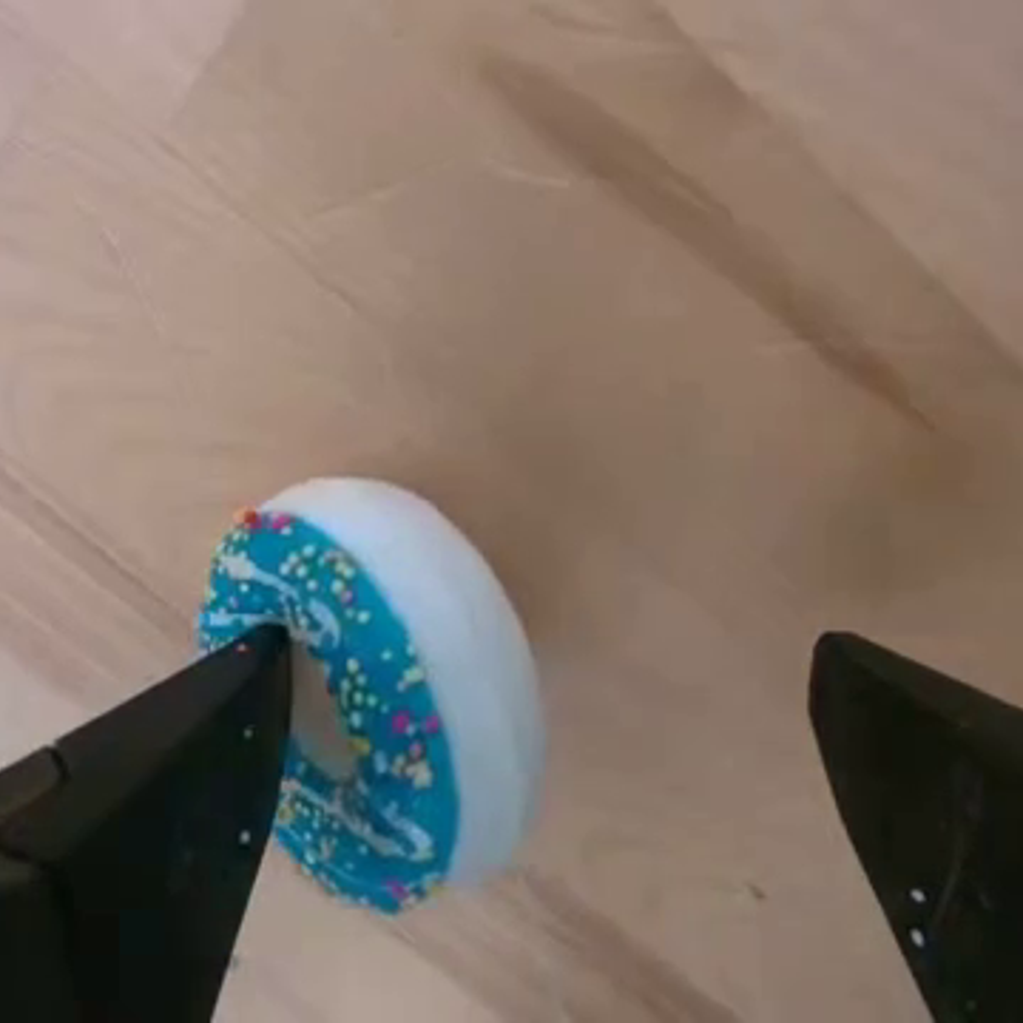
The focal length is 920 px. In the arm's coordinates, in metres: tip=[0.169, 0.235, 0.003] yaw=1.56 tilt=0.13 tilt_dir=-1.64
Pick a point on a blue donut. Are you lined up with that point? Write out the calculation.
Blue donut: at (373, 697)
Going straight down, the gripper lands at: (574, 611)
Gap right in the image ~ -0.021 m
Gap up in the image ~ 0.000 m
Image right, in the arm's axes = (cos(yaw), sin(yaw)) = (cos(1.56), sin(1.56)) = (0.011, 1.000)
Image up, in the arm's axes = (-sin(yaw), cos(yaw)) = (-1.000, 0.011)
Move = gap right * image right + gap up * image up = -0.021 * (0.011, 1.000) + 0.000 * (-1.000, 0.011) = (0.000, -0.021) m
New position = tip + move = (0.169, 0.235) + (0.000, -0.021) = (0.169, 0.214) m
Length of the move = sqrt(0.000**2 + (-0.021)**2) = 0.021 m
Lined up (within 0.02 m)? 0.021 >= 0.02, so no
